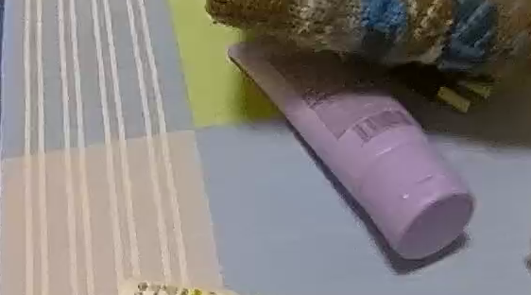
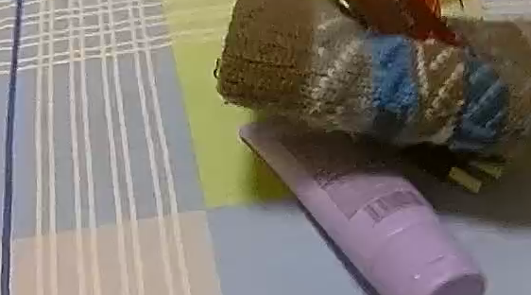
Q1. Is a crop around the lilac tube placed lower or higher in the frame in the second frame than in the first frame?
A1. lower

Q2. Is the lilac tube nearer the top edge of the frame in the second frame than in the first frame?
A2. no

